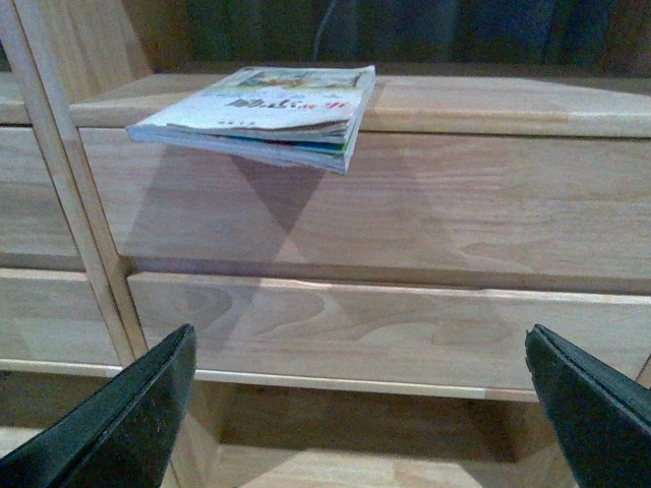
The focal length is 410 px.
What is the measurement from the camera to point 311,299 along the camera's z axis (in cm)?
42.4

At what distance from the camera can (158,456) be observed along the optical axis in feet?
0.27

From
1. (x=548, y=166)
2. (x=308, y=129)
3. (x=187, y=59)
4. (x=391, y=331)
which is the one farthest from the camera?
(x=187, y=59)

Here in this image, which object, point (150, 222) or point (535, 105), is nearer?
point (535, 105)

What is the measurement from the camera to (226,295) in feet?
1.42

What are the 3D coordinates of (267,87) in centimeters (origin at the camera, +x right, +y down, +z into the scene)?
(-4.8, -13.2, 33.2)

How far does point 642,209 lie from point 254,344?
40.0 centimetres

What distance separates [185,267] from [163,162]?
0.12m

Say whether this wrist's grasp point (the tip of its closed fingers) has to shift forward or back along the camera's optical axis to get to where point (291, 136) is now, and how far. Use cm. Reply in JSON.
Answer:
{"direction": "forward", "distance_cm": 13.1}

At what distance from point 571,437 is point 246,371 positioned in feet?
1.48

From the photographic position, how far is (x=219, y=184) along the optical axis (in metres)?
0.36

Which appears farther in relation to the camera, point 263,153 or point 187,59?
point 187,59

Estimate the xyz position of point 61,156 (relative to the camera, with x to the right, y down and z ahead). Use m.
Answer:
(-0.234, -0.082, 0.355)

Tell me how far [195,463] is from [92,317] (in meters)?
0.39

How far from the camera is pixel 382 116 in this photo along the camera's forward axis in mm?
314

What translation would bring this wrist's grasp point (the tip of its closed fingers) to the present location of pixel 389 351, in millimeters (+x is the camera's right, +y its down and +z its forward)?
(64, 93, 357)

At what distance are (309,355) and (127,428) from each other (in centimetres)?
41.1

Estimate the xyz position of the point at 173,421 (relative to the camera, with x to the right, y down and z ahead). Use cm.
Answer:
(-3.3, 3.8, 8.8)

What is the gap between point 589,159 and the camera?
0.32 m

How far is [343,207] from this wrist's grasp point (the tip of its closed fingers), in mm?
267

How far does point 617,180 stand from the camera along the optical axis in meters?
0.33

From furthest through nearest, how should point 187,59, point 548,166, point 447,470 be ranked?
1. point 447,470
2. point 187,59
3. point 548,166

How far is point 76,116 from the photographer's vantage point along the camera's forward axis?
337mm

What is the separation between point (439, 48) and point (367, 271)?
1.431 feet

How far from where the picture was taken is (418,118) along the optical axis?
12.30 inches

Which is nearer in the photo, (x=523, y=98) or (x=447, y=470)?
(x=523, y=98)

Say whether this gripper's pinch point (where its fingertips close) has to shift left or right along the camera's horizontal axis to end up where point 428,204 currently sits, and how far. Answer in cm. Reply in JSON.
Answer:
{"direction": "right", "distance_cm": 8.1}
